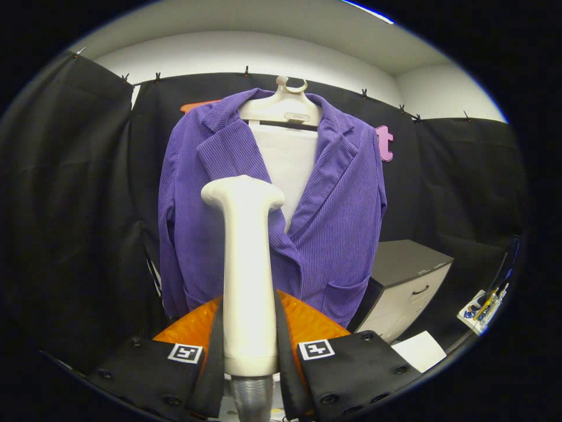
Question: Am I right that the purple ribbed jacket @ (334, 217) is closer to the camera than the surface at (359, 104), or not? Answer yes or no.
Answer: yes

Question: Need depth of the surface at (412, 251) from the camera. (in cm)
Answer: 72.9 cm

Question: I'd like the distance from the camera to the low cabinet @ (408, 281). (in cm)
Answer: 46.3 cm

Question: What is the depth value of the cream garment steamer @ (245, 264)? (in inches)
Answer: 4.7 in

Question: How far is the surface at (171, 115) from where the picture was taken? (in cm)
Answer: 94.7 cm

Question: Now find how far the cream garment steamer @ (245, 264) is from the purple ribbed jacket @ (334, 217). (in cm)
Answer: 27.1 cm

